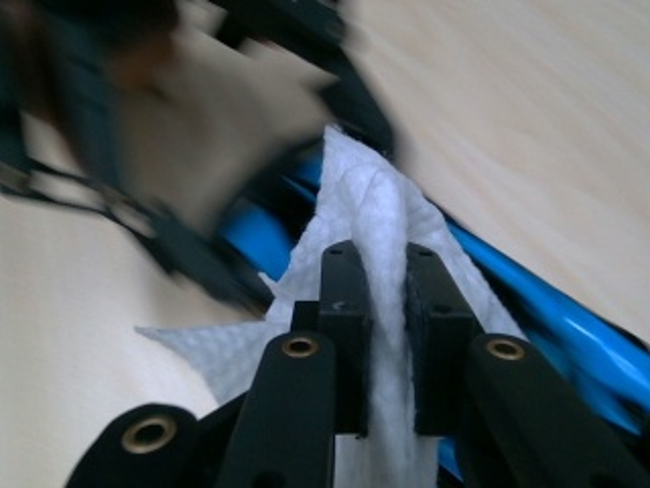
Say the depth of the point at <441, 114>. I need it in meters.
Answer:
I'd estimate 0.199 m.
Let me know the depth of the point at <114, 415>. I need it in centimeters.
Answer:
The point at <114, 415> sits about 13.7 cm away.
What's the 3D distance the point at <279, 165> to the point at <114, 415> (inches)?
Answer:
Around 3.7 in.
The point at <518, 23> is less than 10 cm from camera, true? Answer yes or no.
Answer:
No.
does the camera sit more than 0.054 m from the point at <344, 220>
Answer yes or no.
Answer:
Yes.
